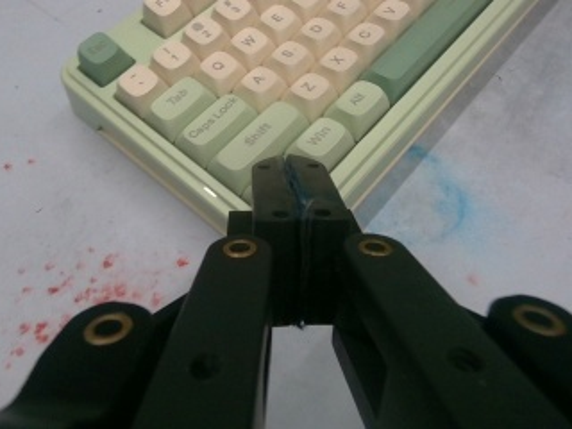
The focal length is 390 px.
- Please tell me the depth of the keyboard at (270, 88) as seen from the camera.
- Roughly 15.7cm from the viewpoint.
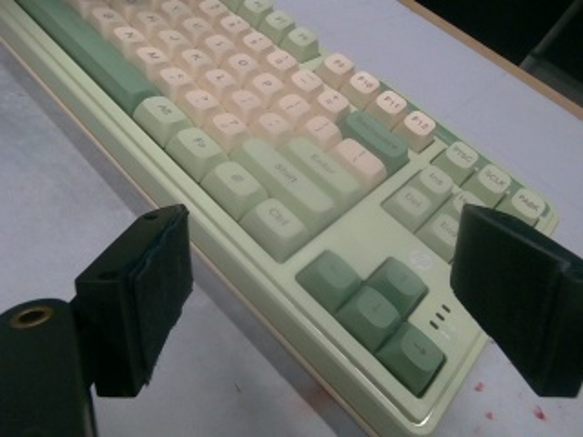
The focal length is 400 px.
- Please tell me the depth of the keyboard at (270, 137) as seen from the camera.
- Roughly 17.8cm from the viewpoint.
